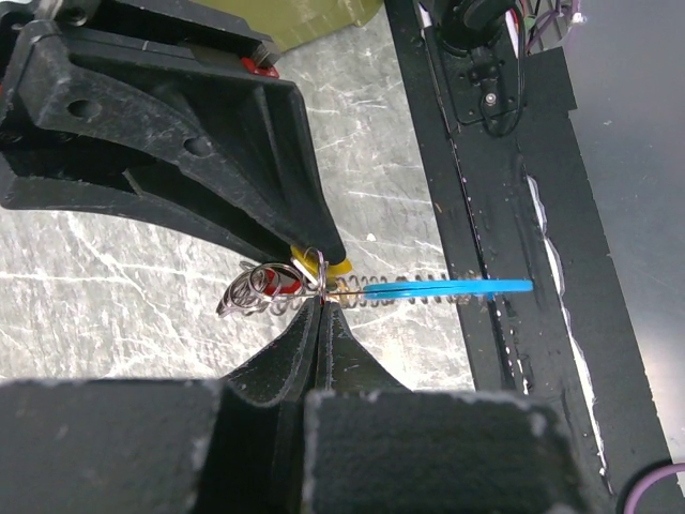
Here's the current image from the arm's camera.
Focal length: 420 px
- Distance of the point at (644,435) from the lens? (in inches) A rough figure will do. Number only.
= 15
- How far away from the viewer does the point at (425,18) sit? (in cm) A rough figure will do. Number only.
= 46
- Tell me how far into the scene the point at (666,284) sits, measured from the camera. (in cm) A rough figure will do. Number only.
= 39
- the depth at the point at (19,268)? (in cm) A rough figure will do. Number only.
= 60
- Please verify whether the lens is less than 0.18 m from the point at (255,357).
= yes
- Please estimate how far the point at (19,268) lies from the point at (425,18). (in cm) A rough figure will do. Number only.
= 64
